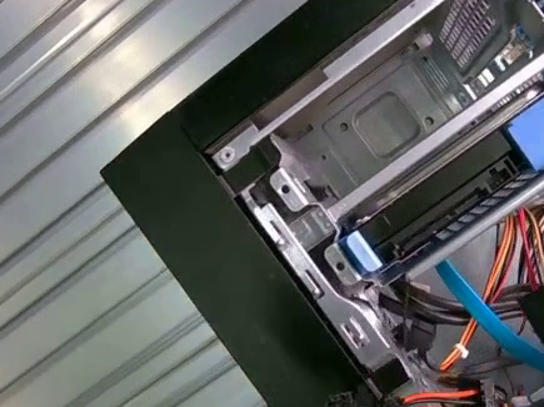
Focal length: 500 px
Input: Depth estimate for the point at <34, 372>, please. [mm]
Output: 395
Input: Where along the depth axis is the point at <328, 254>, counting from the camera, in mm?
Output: 187
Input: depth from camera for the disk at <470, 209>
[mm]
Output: 184
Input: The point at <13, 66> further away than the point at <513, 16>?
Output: Yes.
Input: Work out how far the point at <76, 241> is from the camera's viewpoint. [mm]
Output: 386
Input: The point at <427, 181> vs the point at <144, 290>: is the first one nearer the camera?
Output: Yes.
